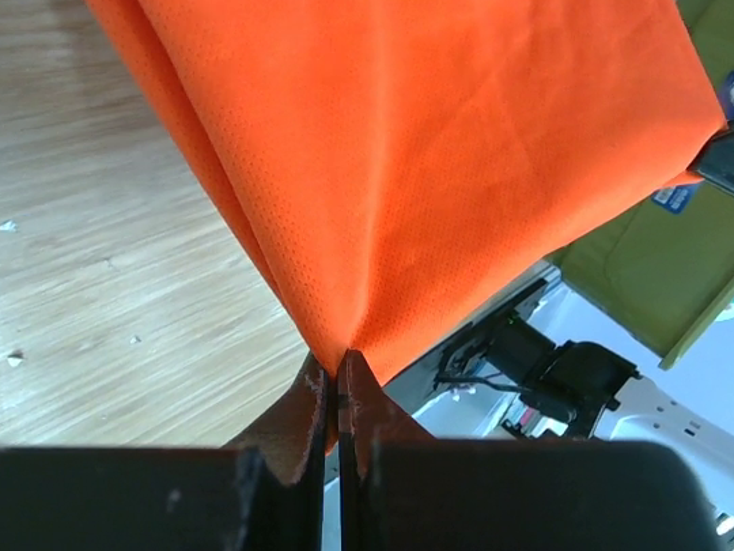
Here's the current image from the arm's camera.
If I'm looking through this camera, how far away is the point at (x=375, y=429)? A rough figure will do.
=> 9 centimeters
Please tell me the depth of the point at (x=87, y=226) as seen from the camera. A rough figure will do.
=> 17 centimeters
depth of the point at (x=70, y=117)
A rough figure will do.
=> 14 centimeters
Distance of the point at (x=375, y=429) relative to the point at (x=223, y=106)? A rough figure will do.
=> 8 centimeters
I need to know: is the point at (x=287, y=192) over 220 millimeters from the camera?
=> no
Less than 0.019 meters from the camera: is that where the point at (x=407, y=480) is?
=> no
